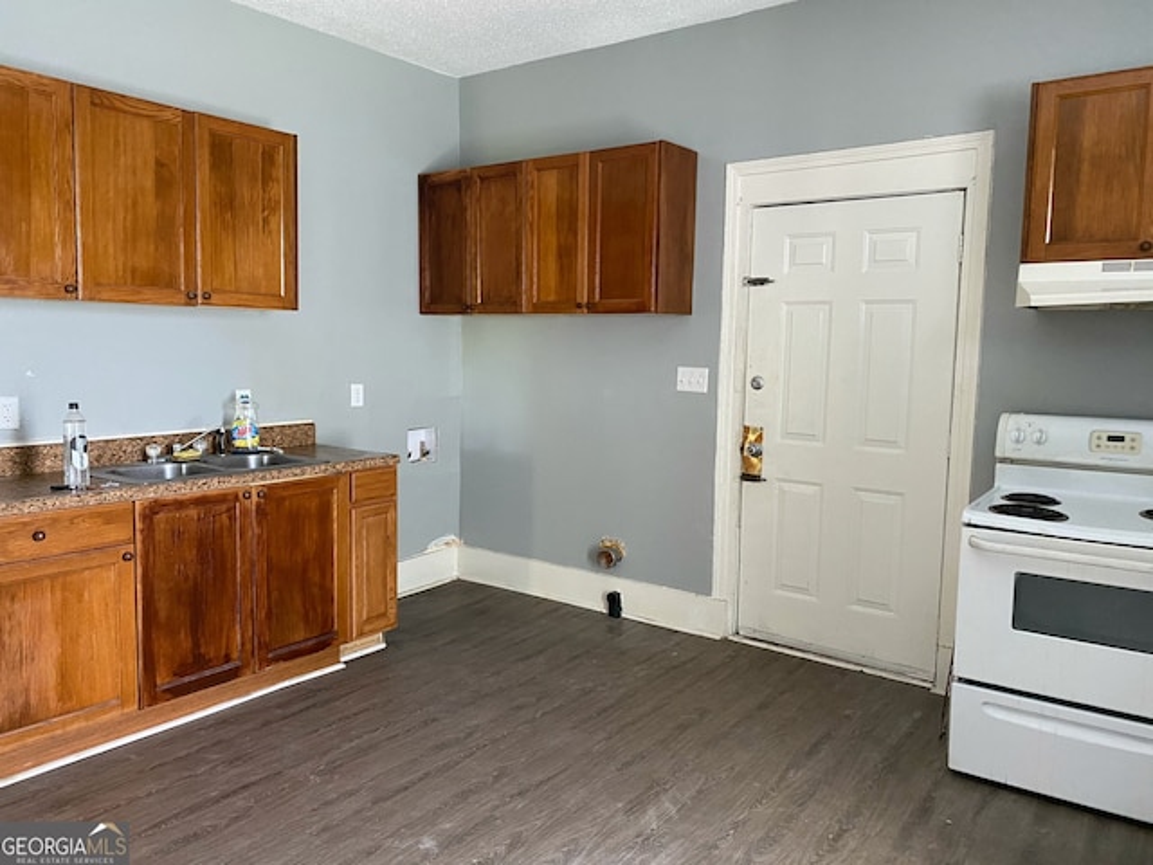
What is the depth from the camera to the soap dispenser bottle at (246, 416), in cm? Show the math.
Edge pixels: (244, 388), (244, 451)
Physical size across the line of sight ≈ 26.8 cm
Size in pixels = 451 - 388 = 63 px
Focal length ≈ 870 px
Depth = focal length × physical size / size in pixels = 870 × 26.8 / 63 = 370.1 cm
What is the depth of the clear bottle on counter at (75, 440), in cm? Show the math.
Edge pixels: (74, 401), (75, 490)
Physical size across the line of sight ≈ 29.3 cm
Size in pixels = √((75 - 74)² + (490 - 401)²) = 89 px
Depth = focal length × physical size / size in pixels = 870 × 29.3 / 89 = 286.4 cm
